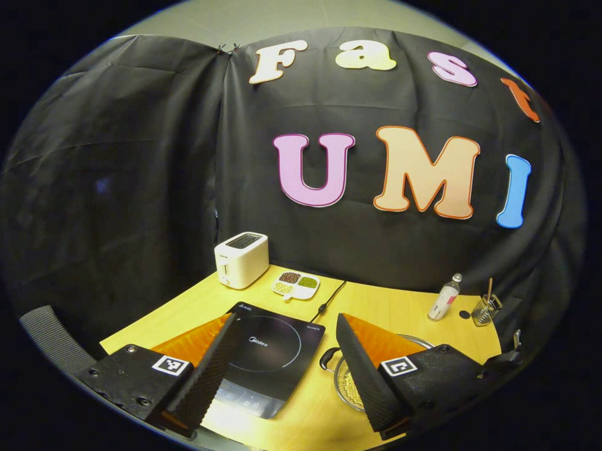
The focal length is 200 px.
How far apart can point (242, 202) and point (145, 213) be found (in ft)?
1.341

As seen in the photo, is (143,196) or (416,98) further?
(143,196)

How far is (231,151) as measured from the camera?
2.588ft

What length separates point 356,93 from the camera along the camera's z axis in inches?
20.30

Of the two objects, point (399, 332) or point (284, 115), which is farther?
point (284, 115)

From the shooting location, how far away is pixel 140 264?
549 millimetres

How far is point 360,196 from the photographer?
2.064ft

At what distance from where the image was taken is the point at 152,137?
518 mm

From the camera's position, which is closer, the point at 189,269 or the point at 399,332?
the point at 399,332

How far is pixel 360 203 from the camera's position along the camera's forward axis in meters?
0.636

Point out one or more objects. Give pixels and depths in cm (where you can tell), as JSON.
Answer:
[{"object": "pot", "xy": [348, 383]}, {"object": "cable", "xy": [325, 305]}, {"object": "wire basket", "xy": [486, 309]}, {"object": "black induction cooktop", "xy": [273, 351], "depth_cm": 35.4}, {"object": "small bottle", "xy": [445, 297], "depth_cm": 44.1}, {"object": "white toaster", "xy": [241, 259], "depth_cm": 61.9}]

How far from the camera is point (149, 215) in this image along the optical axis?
58.1 cm

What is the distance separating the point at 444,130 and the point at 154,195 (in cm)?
102.9

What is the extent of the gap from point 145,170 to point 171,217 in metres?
0.245

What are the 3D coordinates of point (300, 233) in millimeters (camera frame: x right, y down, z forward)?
(-3, 34, 759)

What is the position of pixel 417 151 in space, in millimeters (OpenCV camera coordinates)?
(360, -257, 499)

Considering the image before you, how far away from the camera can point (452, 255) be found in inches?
21.49

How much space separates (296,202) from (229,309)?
0.480 meters
